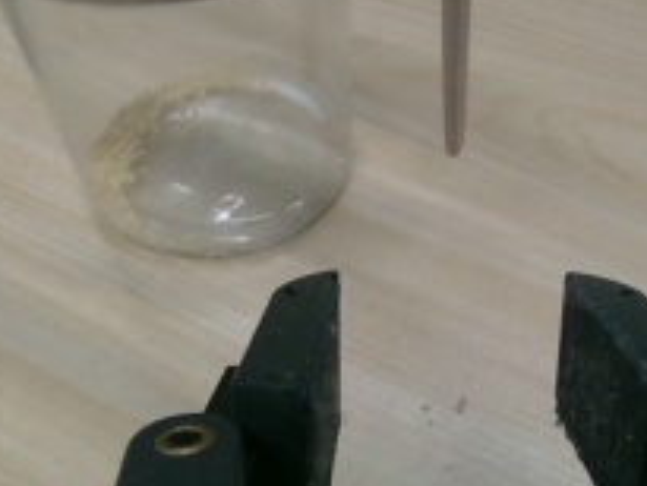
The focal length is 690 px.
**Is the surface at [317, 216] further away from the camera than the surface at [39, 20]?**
yes

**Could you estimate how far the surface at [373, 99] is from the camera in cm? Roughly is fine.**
It's about 23 cm away.

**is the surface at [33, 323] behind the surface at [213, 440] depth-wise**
yes

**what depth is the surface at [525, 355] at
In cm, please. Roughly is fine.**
17 cm.

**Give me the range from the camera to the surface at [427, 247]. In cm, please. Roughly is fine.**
19 cm from the camera.

